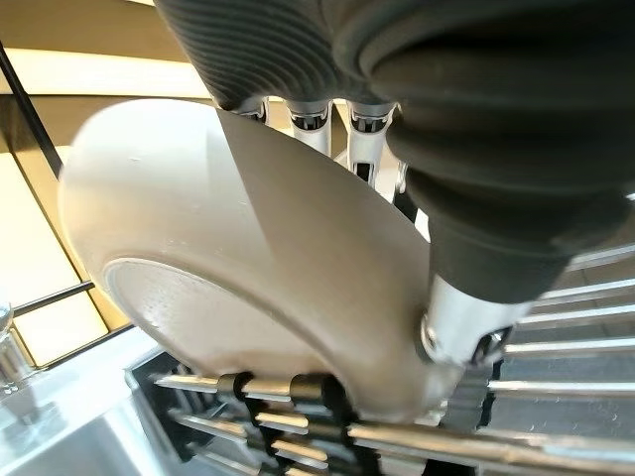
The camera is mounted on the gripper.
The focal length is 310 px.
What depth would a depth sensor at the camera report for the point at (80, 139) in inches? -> 3.9
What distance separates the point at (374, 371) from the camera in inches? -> 3.6
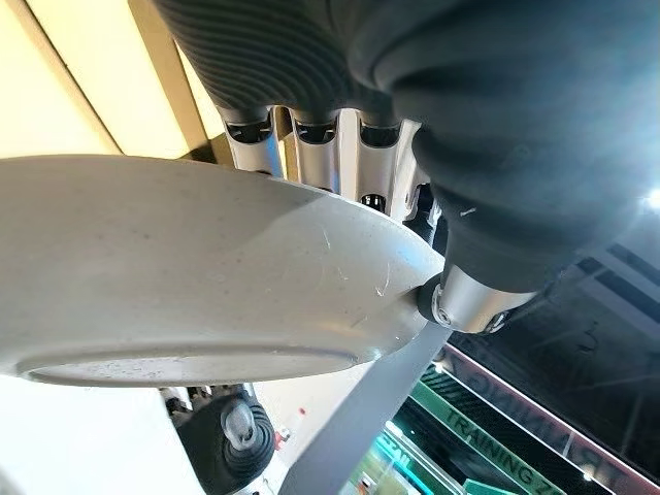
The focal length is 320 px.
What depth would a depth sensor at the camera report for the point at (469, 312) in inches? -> 3.8
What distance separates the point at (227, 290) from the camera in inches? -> 2.9
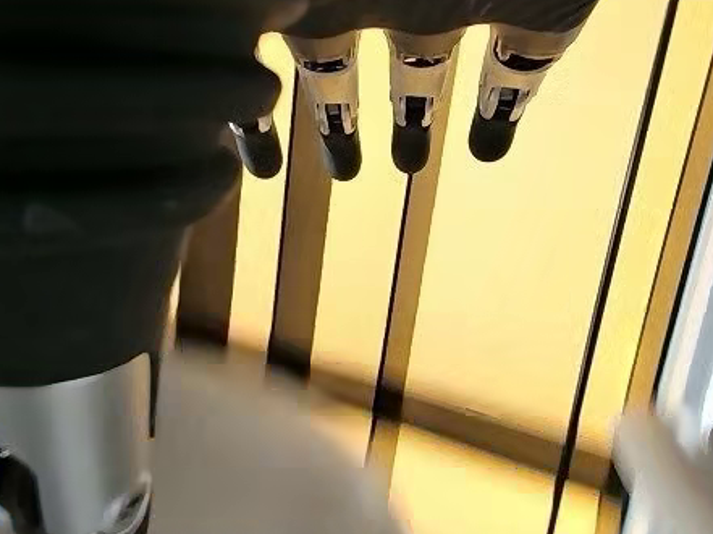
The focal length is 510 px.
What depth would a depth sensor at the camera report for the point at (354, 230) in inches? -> 29.5
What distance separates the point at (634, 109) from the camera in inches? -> 23.9
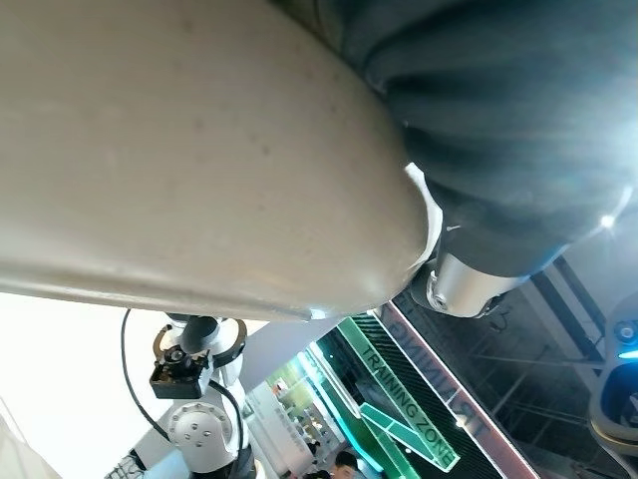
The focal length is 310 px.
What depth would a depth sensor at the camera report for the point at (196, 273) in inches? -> 2.9
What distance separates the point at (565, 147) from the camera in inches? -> 2.5
